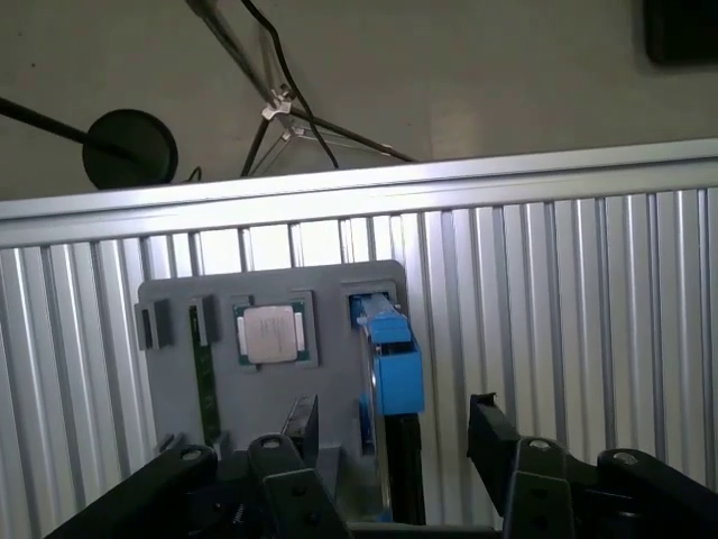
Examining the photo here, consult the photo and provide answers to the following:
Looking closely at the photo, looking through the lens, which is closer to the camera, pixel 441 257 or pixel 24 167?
pixel 441 257

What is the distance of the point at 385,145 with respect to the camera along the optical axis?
1.16 m

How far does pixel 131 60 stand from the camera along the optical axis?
1.17 meters

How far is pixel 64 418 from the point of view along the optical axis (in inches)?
13.88

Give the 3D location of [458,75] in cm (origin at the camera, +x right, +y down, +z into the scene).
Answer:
(26.1, -52.3, 115.8)

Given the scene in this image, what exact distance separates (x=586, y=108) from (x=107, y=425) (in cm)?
126.3

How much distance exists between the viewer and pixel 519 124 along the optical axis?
1.16 meters

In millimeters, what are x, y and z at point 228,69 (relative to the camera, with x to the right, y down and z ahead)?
(-345, -546, 1167)

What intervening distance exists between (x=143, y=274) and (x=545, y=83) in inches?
45.54

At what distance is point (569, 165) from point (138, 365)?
381 millimetres

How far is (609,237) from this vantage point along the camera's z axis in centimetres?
35.9

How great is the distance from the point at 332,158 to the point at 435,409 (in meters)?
0.88

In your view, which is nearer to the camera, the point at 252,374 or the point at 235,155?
the point at 252,374

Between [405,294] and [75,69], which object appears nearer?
[405,294]

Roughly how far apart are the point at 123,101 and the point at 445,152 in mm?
866

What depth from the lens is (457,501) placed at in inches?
14.13

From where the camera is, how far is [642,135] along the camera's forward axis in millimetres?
1157

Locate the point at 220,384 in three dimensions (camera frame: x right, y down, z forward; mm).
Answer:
(-108, 85, 347)

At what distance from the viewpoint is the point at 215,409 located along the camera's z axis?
1.130 ft

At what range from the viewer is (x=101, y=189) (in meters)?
1.17

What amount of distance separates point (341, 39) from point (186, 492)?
1.25 metres
